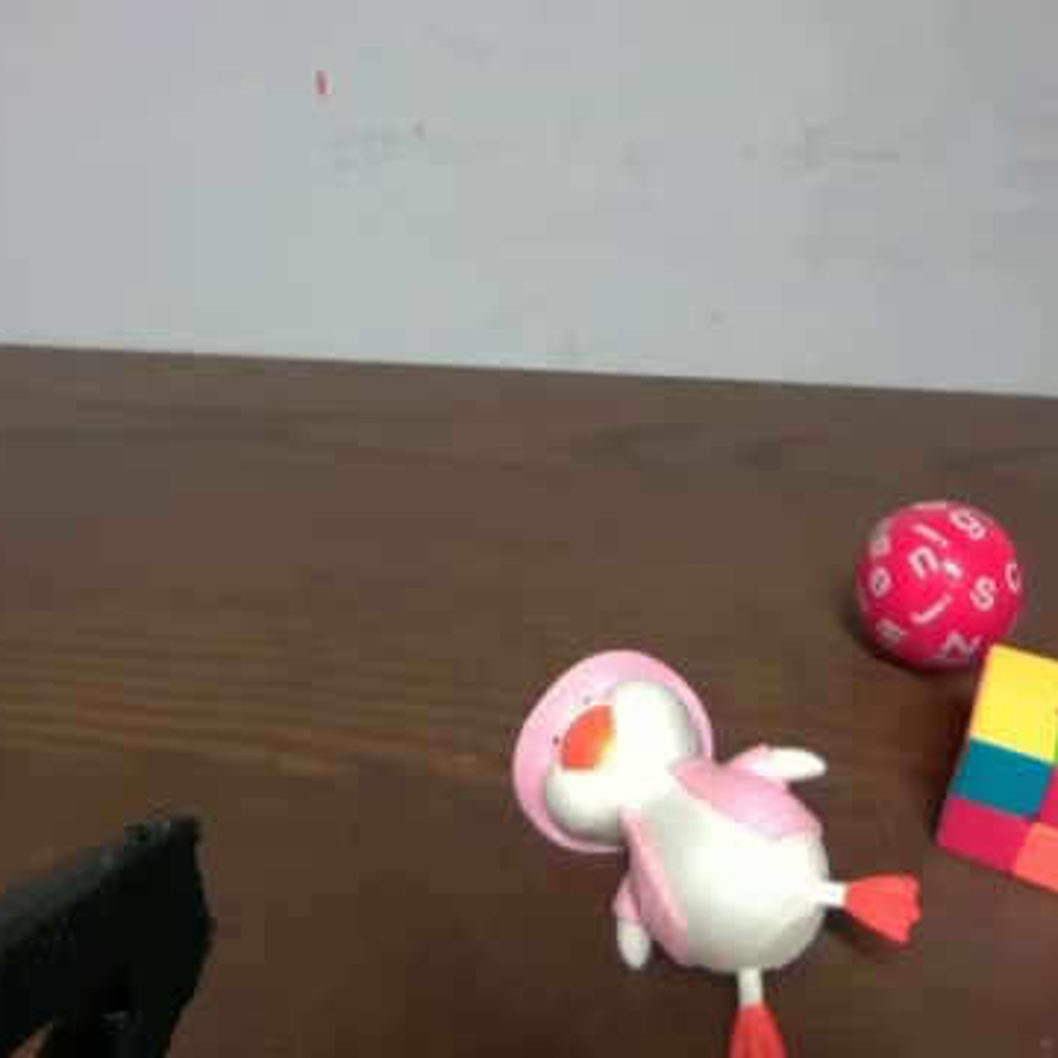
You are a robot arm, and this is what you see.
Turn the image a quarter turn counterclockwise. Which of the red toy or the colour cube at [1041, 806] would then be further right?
the colour cube

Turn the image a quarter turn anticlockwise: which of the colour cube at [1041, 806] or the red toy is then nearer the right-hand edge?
the colour cube

